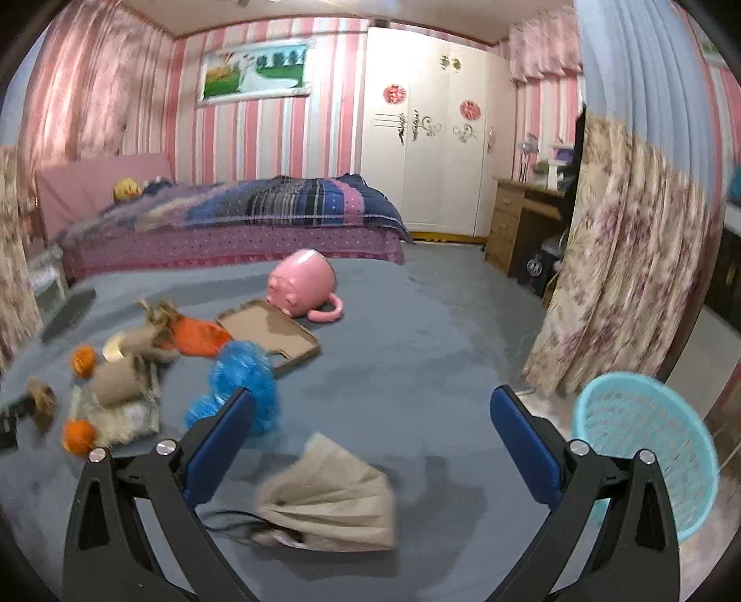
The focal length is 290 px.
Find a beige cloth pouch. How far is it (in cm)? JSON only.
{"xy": [329, 505], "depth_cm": 13.5}
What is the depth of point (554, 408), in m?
0.83
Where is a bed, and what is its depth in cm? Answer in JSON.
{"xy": [241, 222], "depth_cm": 111.7}
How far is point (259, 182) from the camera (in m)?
2.14
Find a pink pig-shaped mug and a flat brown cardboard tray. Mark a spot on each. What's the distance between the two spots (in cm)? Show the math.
Pink pig-shaped mug: at (304, 283), depth ~ 34.0 cm
Flat brown cardboard tray: at (271, 331), depth ~ 32.5 cm
Offset across the image ~ 6.9 cm
Depth offset = 34.0 - 32.5 = 1.5 cm
Distance = sqrt(offset across the image**2 + depth offset**2) = sqrt(6.9**2 + 1.5**2) = 7.1 cm
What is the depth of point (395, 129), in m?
2.21
